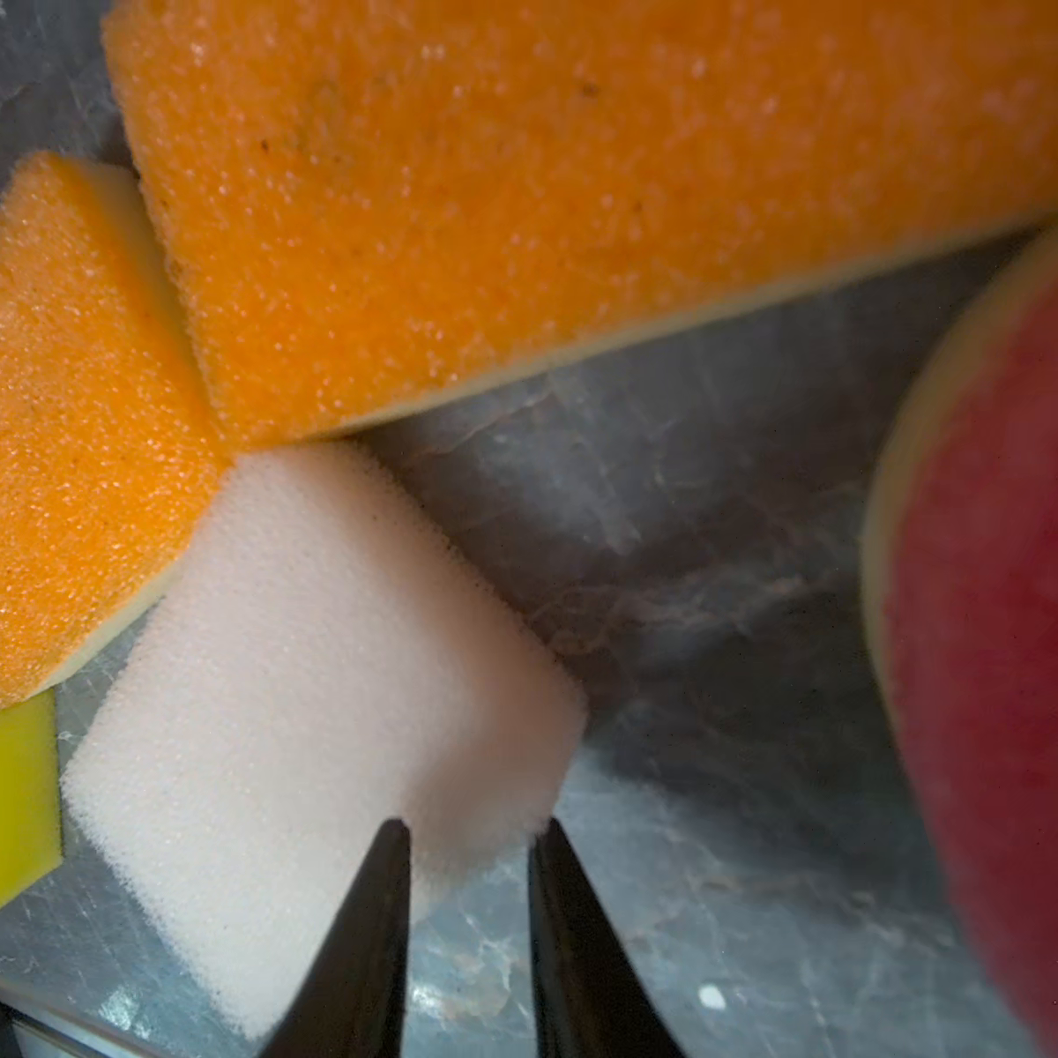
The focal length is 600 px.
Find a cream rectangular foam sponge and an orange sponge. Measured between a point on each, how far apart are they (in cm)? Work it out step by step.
Cream rectangular foam sponge: at (332, 692), depth ≈ 9.4 cm
Orange sponge: at (456, 192), depth ≈ 7.5 cm
Gap in the image plane ≈ 6.7 cm
Depth gap = 9.4 - 7.5 = 1.9 cm
Total distance = √(gap in the image plane² + depth gap²) = √(6.7² + 1.9²) = 7.0 cm
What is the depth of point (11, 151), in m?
0.14
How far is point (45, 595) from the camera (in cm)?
13.3
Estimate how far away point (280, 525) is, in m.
0.10
